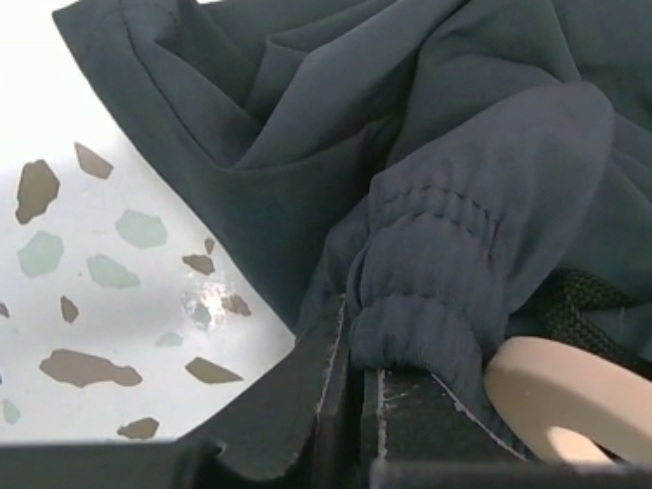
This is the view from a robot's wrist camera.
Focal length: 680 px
When you look at this picture and think about how far things are from the camera, which would you say is nearer, the surface at (458, 153) or the surface at (543, 378)?
the surface at (543, 378)
Estimate the real-world distance between the surface at (410, 300) and the surface at (179, 207). Use centimeters.
about 11.9 centimetres
Given the surface at (410, 300) and the surface at (179, 207), return the one closer to the camera.
the surface at (410, 300)
Need the camera-distance difference: the surface at (177, 306) minus the surface at (436, 344). Use centimeters.
about 11.5 centimetres
